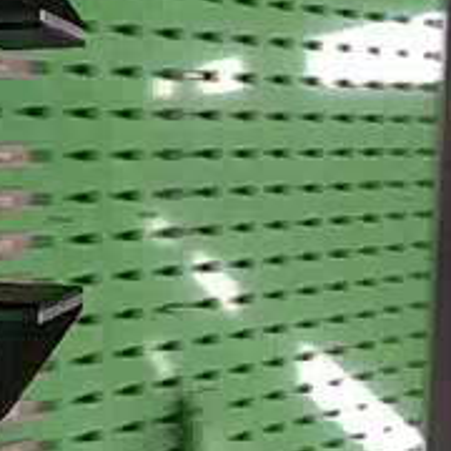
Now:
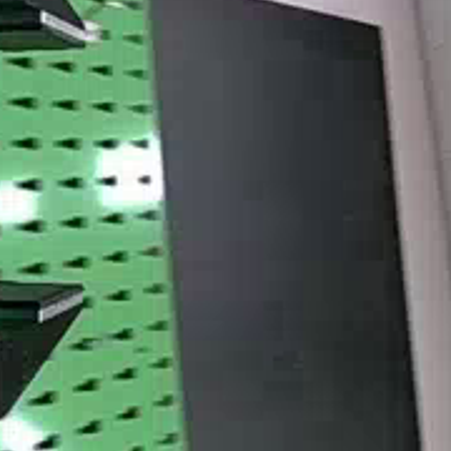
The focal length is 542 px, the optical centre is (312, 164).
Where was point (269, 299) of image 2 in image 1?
out of view
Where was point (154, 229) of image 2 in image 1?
[430, 100]
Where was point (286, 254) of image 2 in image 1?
out of view
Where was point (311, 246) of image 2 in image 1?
out of view
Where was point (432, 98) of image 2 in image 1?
out of view
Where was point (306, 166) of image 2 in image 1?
out of view
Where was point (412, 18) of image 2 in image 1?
out of view
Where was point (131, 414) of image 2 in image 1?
[394, 249]
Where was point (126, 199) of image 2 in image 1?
[412, 71]
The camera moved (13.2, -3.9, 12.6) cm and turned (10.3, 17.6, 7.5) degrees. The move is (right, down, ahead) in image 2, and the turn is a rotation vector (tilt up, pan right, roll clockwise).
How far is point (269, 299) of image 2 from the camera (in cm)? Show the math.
Same point in image 1: out of view, so can't triangulate
Depth by eye ≈ 93.7 cm
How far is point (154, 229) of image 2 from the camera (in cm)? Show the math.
Same point in image 1: (430, 100)
Lens distortion: small
Without the rotation = (430, 100) rotated by (-10.3, -17.6, -7.5) degrees = (259, 195)
Shift in x = 259 − 154 = 105 px
Pixels from centre = 259 − 312 = -53 px
Depth = (focal length × move right − pixels from centre × move ahead) ÷ shift = (542 × 13.2 − (-53) × 12.6) ÷ 105 = (7154.4 − (-667.8)) ÷ 105 = 7822.2 ÷ 105 = 74.5 cm
